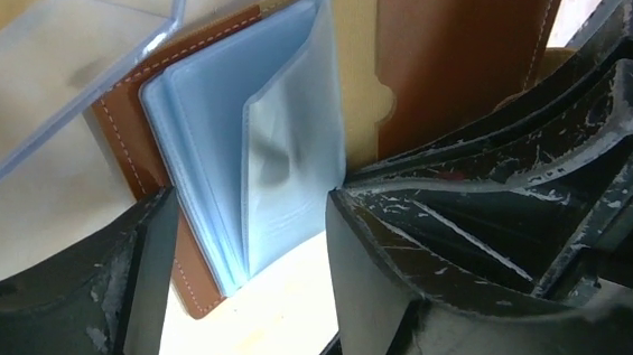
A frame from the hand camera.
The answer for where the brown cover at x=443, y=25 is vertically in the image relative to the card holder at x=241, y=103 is up.
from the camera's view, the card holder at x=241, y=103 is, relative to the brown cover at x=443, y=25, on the left.
